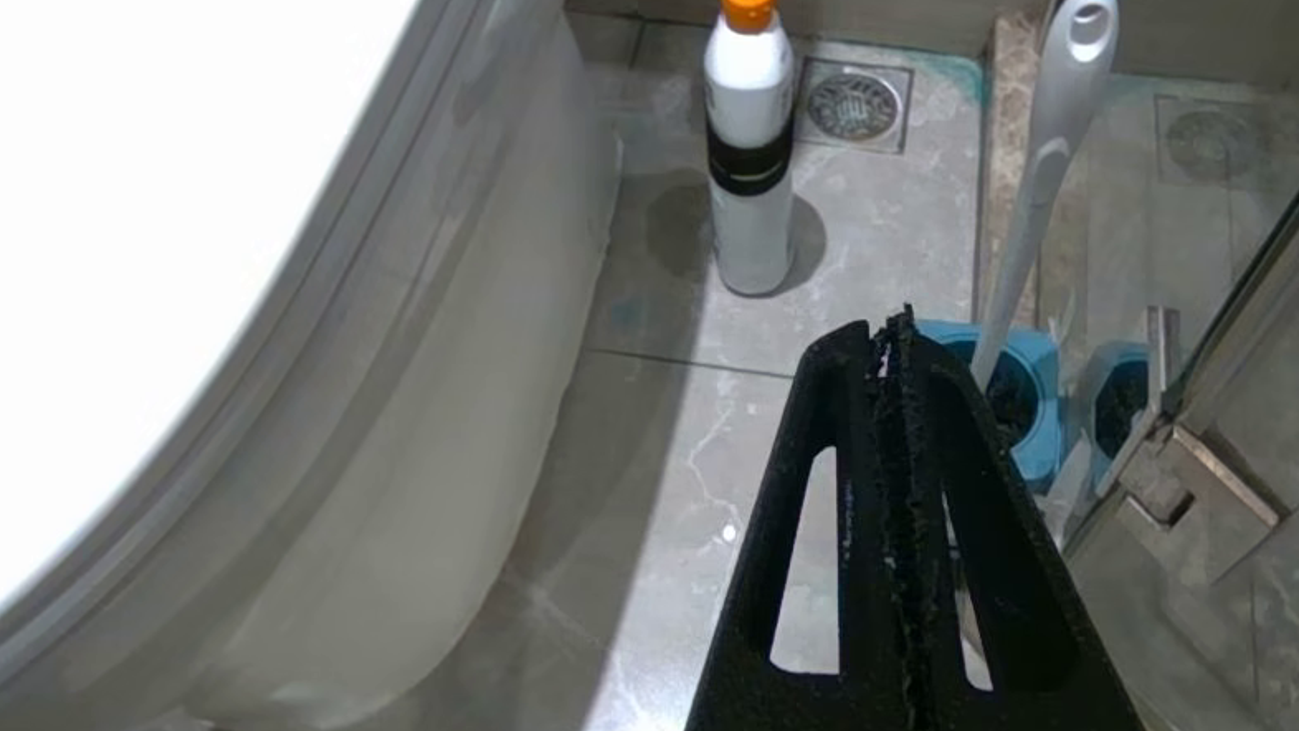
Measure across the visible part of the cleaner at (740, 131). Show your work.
True size ≈ 5.4 cm
Opposite edges: (708, 131), (792, 131)
Apparent size = 792 - 708 = 84 px
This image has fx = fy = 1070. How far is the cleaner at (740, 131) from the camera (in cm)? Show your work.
Distance = focal length × true size / apparent size = 1070 × 5.4 / 84 = 68.8 cm
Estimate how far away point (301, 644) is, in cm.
58.6
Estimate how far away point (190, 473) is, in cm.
32.0
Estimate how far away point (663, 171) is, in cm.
87.0
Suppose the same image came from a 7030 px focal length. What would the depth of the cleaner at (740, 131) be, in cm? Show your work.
Distance = focal length × true size / apparent size = 7030 × 5.4 / 84 = 451.9 cm
